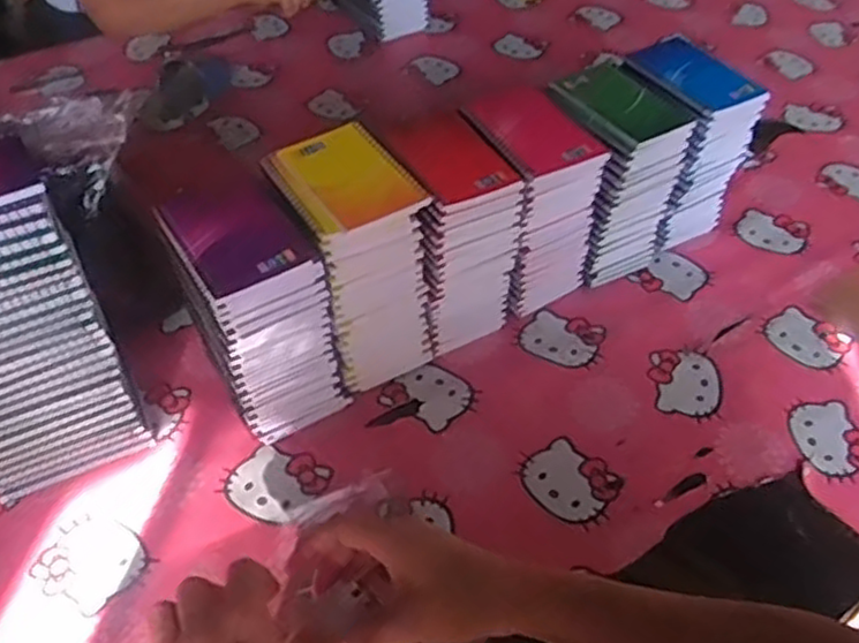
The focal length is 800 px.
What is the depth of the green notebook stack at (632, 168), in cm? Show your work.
Endpoints: (609, 59), (648, 265)
True span: about 22.7 cm
Span in the image = sqrt((648 - 609)^2 + (265 - 59)^2) = 210 px
Distance = focal length * true span / span in the image = 800 * 22.7 / 210 = 86.5 cm
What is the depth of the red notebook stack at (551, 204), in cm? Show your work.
Endpoints: (521, 88), (571, 292)
True span: about 21.7 cm
Span in the image = sqrt((571 - 521)^2 + (292 - 88)^2) = 210 px
Distance = focal length * true span / span in the image = 800 * 21.7 / 210 = 82.7 cm
